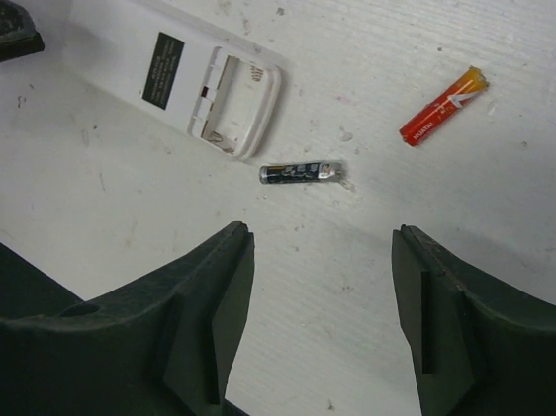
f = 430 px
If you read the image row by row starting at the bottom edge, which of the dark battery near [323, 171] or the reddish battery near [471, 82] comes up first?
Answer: the dark battery
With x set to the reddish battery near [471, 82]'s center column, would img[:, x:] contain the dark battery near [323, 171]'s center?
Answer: no
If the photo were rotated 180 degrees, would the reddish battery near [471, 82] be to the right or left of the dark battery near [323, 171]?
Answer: left
